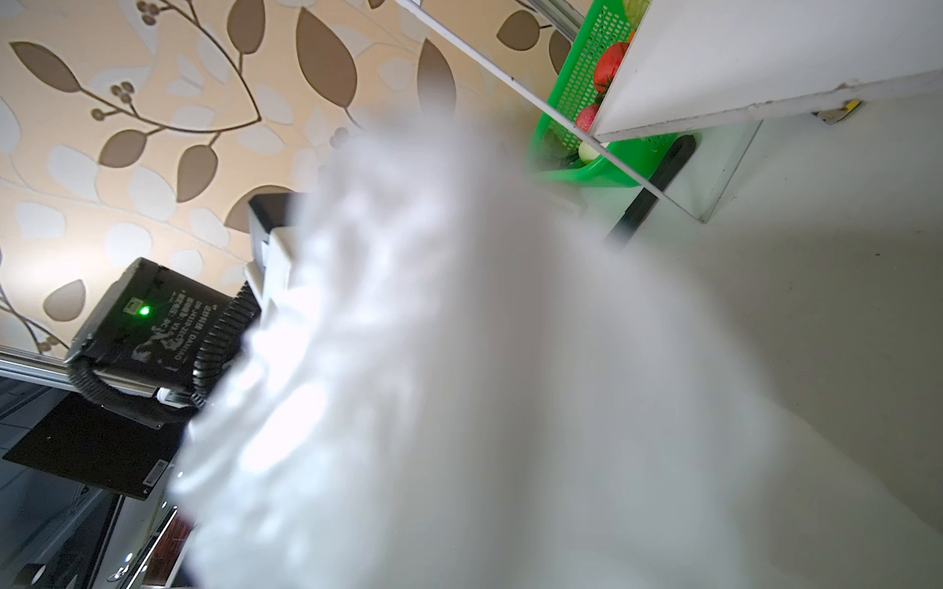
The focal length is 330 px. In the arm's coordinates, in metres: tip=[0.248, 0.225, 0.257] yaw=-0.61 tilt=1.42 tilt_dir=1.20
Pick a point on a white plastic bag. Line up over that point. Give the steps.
White plastic bag: at (355, 473)
Going straight down, the gripper lands at: (842, 564)
Error right in the image ≈ -0.058 m
Error up in the image ≈ 0.013 m
Image right, in the arm's axes = (cos(yaw), sin(yaw)) = (cos(-0.61), sin(-0.61)) = (0.820, -0.573)
Image up, in the arm's axes = (-sin(yaw), cos(yaw)) = (0.573, 0.820)
Move = error right × image right + error up × image up = -0.058 × (0.820, -0.573) + 0.013 × (0.573, 0.820) = (-0.040, 0.044) m
Target = tip + move = (0.248, 0.225) + (-0.040, 0.044) = (0.208, 0.269) m
Distance to move = √((-0.040)² + 0.044²) = 0.059 m
Lined up before moving (within 0.02 m)? 0.059 ≥ 0.02, so no
